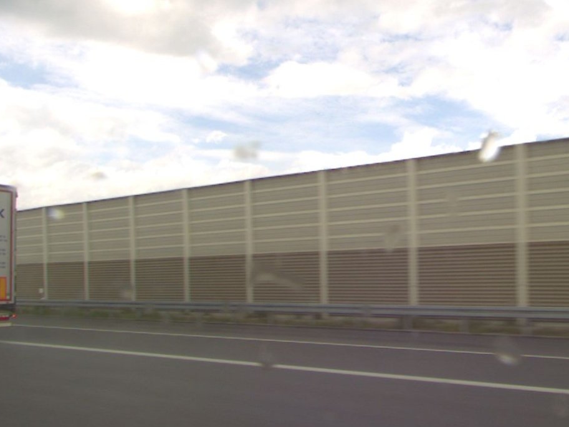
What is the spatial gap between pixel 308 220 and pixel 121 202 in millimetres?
12289

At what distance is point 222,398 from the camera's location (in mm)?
8105

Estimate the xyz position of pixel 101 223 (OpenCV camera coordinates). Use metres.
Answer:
(-9.25, 0.60, 34.08)

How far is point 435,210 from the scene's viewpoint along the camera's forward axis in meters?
20.7

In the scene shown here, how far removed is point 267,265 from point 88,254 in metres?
13.0

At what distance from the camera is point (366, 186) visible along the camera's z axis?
74.6 ft

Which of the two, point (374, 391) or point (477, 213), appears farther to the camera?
point (477, 213)

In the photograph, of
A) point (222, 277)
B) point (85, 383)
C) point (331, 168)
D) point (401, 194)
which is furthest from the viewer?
point (222, 277)

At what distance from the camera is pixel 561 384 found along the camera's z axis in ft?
26.8

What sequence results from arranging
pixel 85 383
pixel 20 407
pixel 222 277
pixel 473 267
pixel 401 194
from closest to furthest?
pixel 20 407 → pixel 85 383 → pixel 473 267 → pixel 401 194 → pixel 222 277

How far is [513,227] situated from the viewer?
18707 mm

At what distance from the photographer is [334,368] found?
10710mm

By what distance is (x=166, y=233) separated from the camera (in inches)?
1201

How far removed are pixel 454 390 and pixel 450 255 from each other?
1236 centimetres

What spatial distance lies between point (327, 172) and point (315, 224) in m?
2.03

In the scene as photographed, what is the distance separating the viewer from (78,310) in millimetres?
33038

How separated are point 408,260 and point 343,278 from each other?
296 centimetres

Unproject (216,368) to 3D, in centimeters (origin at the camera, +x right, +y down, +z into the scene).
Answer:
(-118, 264, 1103)

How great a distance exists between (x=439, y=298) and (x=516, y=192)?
428 cm

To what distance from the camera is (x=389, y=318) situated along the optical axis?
21.6m

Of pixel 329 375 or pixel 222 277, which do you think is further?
pixel 222 277

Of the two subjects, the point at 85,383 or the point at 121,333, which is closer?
the point at 85,383

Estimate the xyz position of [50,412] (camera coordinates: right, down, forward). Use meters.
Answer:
(-2.68, 2.25, 7.53)
